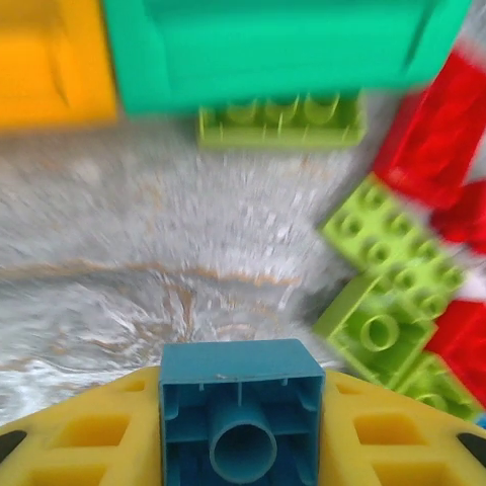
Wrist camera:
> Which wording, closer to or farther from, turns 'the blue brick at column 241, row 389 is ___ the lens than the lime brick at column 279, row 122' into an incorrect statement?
farther from
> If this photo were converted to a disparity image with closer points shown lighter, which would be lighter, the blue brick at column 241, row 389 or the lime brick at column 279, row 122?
the blue brick
